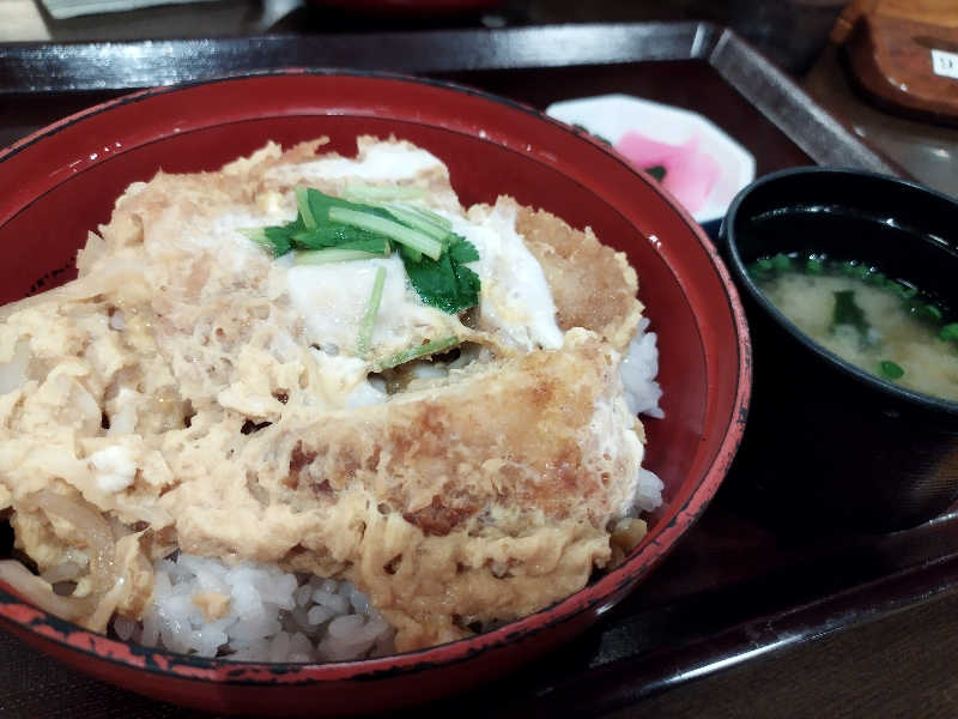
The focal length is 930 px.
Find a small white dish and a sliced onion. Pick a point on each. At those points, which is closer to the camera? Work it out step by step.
Small white dish: at (668, 147), depth ~ 36.4 cm
Sliced onion: at (88, 532), depth ~ 19.8 cm
Comparison: 19.8 < 36.4
Closer: sliced onion
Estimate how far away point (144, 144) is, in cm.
26.5
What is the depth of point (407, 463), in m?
0.199
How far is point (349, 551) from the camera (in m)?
0.194
